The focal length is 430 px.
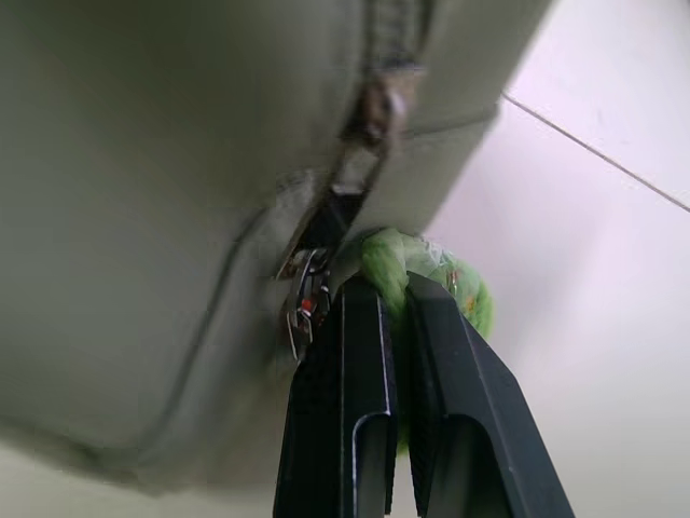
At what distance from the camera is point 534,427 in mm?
60

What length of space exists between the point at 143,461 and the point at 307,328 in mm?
38

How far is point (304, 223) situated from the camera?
0.08m

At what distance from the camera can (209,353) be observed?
0.07 metres

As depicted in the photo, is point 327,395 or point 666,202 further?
point 666,202

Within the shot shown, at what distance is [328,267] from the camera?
8.1 centimetres

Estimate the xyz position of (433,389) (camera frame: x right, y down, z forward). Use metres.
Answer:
(0.014, 0.019, 0.062)

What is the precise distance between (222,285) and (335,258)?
0.02m

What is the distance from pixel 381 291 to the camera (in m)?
0.08

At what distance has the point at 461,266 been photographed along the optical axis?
99 millimetres

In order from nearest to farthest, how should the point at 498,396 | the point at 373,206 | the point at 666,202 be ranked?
the point at 498,396 < the point at 373,206 < the point at 666,202

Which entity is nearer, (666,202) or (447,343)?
(447,343)

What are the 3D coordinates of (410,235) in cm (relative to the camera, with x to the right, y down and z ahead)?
(1.6, -0.5, 9.4)

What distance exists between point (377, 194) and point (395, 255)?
0.01 metres

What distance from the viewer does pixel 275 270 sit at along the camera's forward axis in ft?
0.26

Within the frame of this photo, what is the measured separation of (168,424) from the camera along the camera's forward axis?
0.07m

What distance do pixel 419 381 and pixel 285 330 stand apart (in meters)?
0.03
